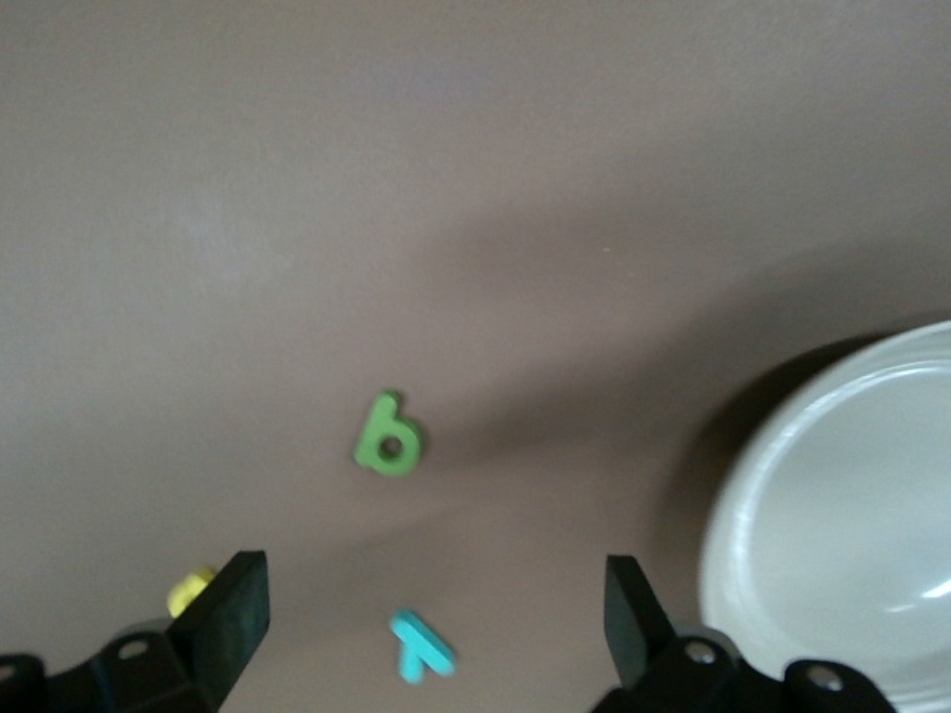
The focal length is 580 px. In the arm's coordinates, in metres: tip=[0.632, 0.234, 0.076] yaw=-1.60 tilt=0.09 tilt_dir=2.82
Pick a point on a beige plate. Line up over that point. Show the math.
Beige plate: pixel (847, 551)
Spot straight below the gripper: (456, 460)
Error right in the picture ≈ 0.167 m
Error up in the picture ≈ -0.040 m
Picture right, in the arm's axes = (cos(yaw), sin(yaw)) = (cos(-1.60), sin(-1.60)) = (-0.029, -1.000)
Picture up, in the arm's axes = (-sin(yaw), cos(yaw)) = (1.000, -0.029)
Move = error right × picture right + error up × picture up = 0.167 × (-0.029, -1.000) + (-0.040) × (1.000, -0.029) = (-0.045, -0.166) m
Goal = tip + move = (0.632, 0.234) + (-0.045, -0.166) = (0.587, 0.068) m
Distance to move = √((-0.045)² + (-0.166)²) = 0.172 m
Lined up to begin with (within 0.02 m)? 0.172 ≥ 0.02, so no
